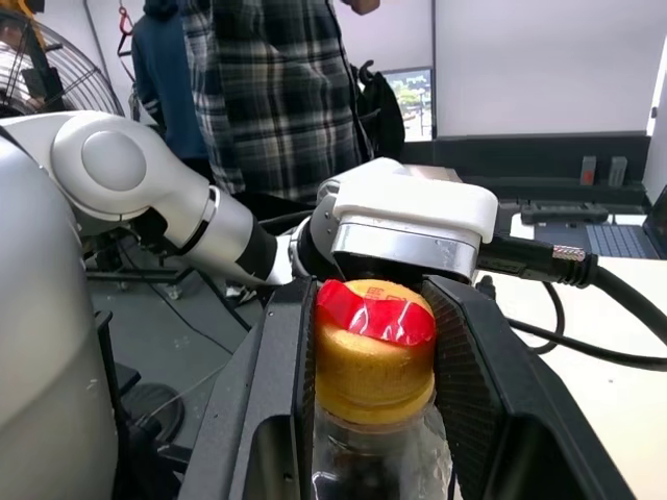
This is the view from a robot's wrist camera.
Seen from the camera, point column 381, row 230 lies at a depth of 4.4 inches.
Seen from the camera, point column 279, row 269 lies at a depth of 13.1 inches.
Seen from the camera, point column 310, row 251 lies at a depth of 10.9 inches.
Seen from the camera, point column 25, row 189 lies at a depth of 9.2 inches.
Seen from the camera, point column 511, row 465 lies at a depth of 2.5 inches.
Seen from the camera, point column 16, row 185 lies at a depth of 9.1 inches.
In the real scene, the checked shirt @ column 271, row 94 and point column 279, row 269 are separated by 18.1 inches, point to point.
